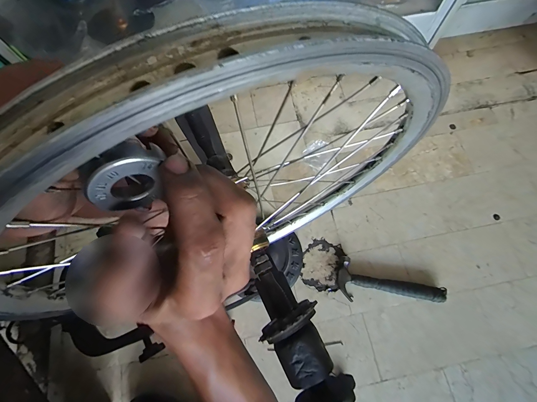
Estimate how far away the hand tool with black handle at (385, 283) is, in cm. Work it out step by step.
Endpoints: (339, 267), (445, 301)
Actual size ≈ 28.8 cm
Size in the image = sqrt((445 - 339)^2 + (301 - 267)^2) = 111 px
Focal length ≈ 270 px
Distance = focal length * actual size / size in the image = 270 * 28.8 / 111 = 70.1 cm
